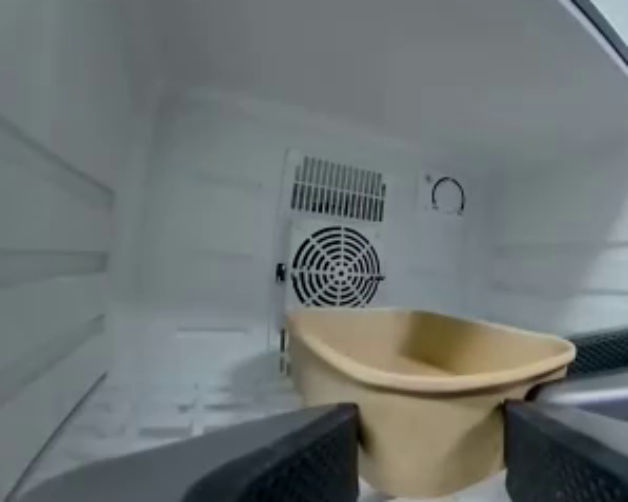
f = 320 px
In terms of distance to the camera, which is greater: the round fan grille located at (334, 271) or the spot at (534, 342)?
Probably the round fan grille located at (334, 271).
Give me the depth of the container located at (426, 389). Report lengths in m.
It's about 0.082 metres away.
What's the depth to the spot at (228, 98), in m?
I'd say 0.262 metres.
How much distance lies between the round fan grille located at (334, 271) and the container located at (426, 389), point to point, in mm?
It comes to 199 millimetres.
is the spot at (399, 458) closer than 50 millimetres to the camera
No.
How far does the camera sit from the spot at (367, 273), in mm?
Approximately 291 millimetres.
